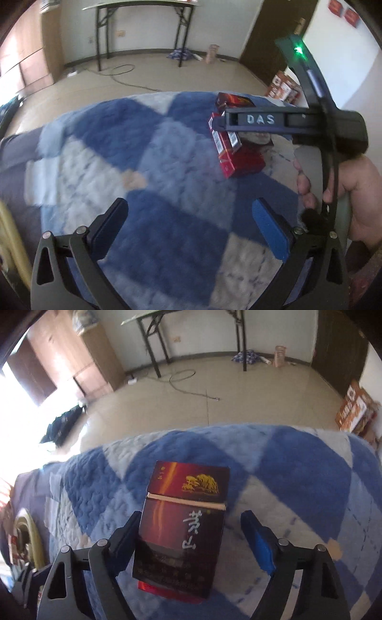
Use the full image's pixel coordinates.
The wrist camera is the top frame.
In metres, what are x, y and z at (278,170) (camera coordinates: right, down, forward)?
(0.152, 0.025, 0.212)

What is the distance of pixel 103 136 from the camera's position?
17.8 cm

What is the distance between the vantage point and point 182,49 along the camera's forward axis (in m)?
1.179

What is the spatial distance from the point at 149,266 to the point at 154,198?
8.0 centimetres

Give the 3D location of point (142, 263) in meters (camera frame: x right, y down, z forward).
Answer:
(-0.049, 0.114, 0.117)

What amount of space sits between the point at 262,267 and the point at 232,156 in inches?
6.08

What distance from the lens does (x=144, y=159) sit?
17.7 cm

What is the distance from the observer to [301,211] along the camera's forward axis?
0.582 feet

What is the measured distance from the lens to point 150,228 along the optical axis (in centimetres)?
13.8

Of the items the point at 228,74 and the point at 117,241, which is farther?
the point at 228,74

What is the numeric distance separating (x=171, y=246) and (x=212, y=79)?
152.2 centimetres

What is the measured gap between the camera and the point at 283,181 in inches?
7.99

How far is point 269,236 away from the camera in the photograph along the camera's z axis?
7.3 cm

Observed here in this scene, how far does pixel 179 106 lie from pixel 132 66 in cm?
142.3

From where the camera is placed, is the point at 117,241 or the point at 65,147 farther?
the point at 65,147

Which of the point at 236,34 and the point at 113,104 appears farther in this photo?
the point at 236,34

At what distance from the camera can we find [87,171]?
0.493 ft
